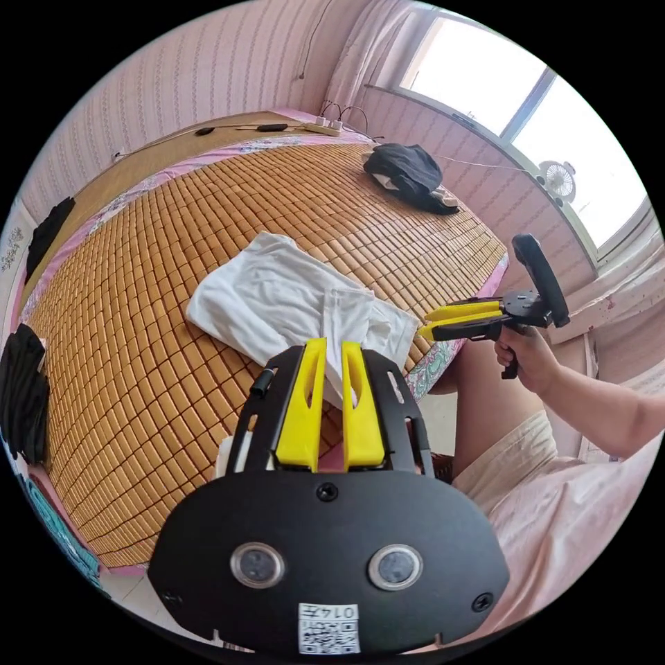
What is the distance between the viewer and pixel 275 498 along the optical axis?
0.043 m

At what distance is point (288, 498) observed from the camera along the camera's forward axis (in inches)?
1.69
